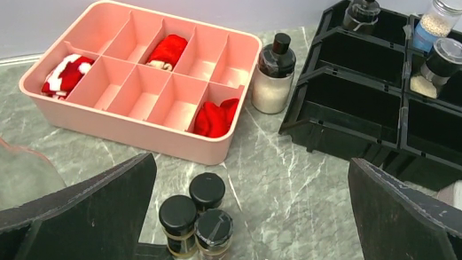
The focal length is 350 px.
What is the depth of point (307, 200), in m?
0.517
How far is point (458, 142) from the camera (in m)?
0.596
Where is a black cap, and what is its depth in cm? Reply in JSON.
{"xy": [207, 186], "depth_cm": 39.4}
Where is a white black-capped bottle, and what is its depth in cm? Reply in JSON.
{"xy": [277, 60], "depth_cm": 52.8}
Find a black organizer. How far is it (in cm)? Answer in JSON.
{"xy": [356, 107], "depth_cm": 61.4}
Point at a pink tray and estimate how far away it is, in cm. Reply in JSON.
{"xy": [133, 103], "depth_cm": 56.5}
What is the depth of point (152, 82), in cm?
57.0
